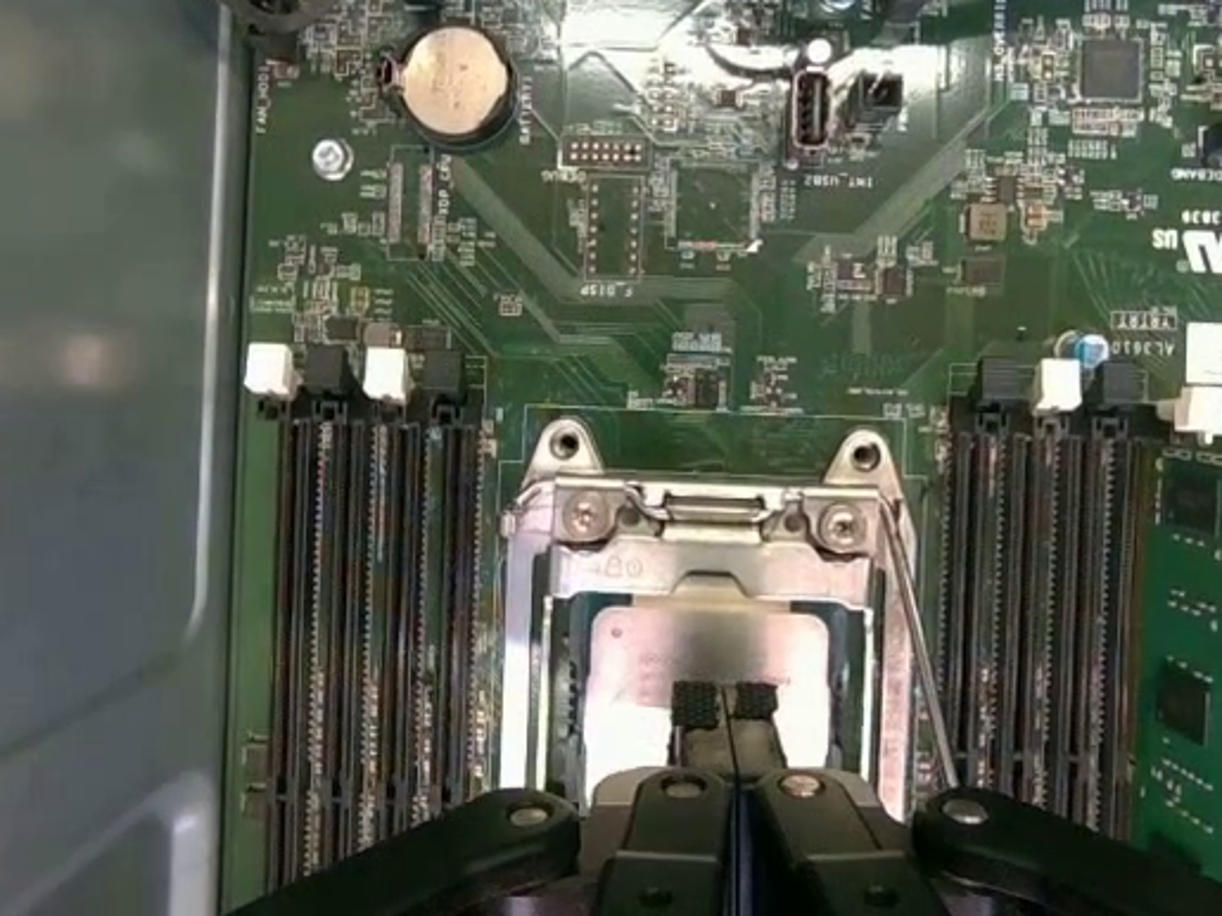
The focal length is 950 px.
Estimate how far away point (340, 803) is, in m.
0.175
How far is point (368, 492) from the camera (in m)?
0.175
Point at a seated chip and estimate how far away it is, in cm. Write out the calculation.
Position in the image: (1109, 60)
Edge pixels: (1080, 70), (1142, 70)
Apparent size = 1142 - 1080 = 62 px
Physical size ~ 1.2 cm
Distance = focal length * physical size / apparent size = 950 * 1.2 / 62 = 18.4 cm
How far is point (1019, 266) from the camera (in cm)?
17.6
